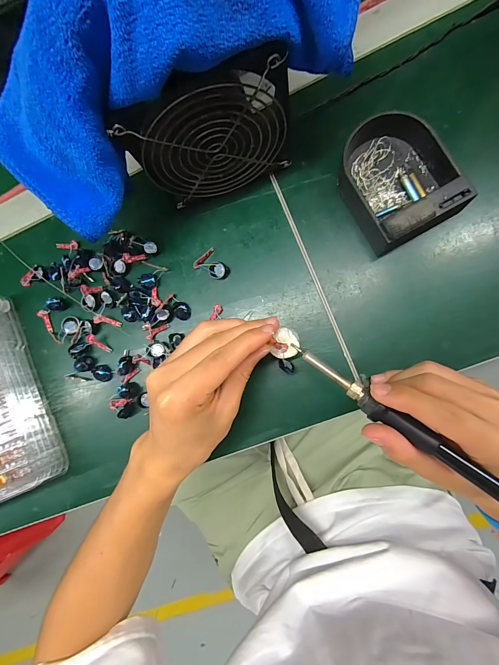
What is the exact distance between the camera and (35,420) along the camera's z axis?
0.30m

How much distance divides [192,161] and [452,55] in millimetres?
251

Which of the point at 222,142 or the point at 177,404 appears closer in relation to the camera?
the point at 177,404

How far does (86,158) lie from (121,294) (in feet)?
0.45

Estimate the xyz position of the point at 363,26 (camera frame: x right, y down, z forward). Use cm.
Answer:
(10.7, -28.8, 28.6)

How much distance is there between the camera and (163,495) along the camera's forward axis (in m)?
0.24

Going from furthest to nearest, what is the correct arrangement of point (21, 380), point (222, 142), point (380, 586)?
point (380, 586)
point (21, 380)
point (222, 142)

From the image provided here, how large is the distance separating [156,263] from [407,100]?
10.76 inches

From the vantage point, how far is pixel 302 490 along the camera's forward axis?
17.65 inches

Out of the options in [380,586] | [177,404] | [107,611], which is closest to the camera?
[177,404]

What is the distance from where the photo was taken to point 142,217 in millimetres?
314

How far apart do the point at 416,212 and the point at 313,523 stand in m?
0.39

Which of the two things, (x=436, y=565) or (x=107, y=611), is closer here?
(x=107, y=611)

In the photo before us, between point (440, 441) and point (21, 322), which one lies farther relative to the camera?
point (21, 322)

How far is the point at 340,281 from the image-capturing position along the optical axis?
0.912ft

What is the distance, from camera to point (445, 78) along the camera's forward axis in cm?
26.9

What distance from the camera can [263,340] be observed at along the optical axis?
21.5cm

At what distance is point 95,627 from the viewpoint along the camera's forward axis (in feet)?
0.86

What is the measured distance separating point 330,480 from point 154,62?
49.4cm

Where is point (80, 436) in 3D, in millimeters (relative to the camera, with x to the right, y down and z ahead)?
(-178, 109, 320)

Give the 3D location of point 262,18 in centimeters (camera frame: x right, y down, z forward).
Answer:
(0.7, -16.0, 15.5)

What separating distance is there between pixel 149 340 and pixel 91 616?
0.24 metres

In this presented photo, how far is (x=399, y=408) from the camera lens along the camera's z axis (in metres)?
0.20
